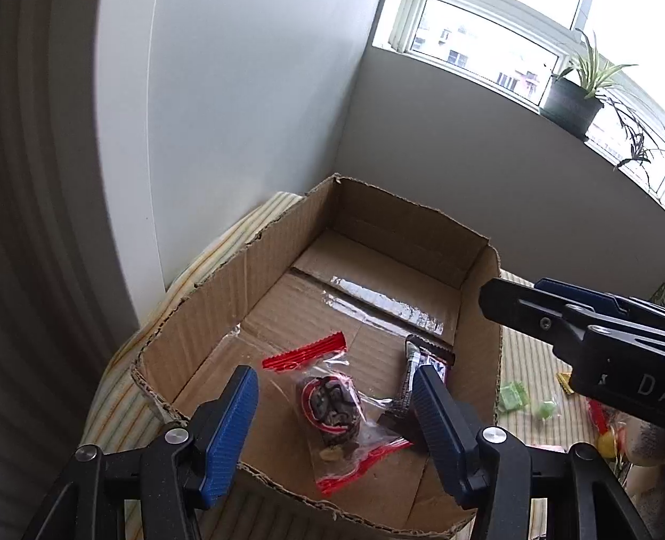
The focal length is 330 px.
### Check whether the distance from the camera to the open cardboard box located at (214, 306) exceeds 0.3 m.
No.

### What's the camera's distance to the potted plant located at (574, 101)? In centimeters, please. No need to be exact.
I'd say 51 cm.

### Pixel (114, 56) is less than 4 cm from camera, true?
No.

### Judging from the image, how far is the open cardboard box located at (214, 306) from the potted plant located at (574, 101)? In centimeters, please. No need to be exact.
Close to 80 cm.

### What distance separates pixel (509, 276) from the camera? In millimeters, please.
About 356 mm.

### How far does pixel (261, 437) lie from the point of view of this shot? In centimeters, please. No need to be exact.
Somewhere near 16 cm.

